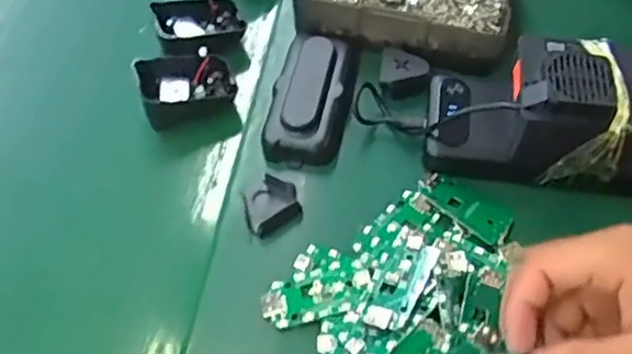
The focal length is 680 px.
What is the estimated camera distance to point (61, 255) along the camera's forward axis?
0.692 meters

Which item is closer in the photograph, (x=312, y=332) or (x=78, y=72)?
(x=312, y=332)

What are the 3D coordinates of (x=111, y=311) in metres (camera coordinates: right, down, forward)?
(-0.207, 0.136, 0.702)

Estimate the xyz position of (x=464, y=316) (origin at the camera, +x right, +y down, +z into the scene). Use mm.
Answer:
(85, 80, 385)

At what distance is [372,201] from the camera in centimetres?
45.0

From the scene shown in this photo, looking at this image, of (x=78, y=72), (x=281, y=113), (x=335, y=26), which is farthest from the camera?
(x=78, y=72)

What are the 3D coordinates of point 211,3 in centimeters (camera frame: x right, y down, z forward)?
(-8.1, -13.5, 52.5)

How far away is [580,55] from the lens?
405mm

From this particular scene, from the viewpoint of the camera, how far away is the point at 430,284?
38.8 cm

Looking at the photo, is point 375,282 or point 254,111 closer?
point 375,282

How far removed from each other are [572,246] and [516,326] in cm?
4.3

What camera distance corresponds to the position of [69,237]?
0.693 m

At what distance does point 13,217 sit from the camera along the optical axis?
0.675 m

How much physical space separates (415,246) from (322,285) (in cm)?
6.1

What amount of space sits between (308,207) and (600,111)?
0.190 metres

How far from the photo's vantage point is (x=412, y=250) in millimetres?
406

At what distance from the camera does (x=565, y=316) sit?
12.56 inches

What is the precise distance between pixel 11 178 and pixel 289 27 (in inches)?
13.09

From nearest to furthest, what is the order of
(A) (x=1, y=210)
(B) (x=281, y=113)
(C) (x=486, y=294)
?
(C) (x=486, y=294) → (B) (x=281, y=113) → (A) (x=1, y=210)

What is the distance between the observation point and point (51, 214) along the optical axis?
0.684 m

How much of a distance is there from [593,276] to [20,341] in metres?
0.570

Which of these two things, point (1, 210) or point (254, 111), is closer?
point (254, 111)

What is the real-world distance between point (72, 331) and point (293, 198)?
366 mm
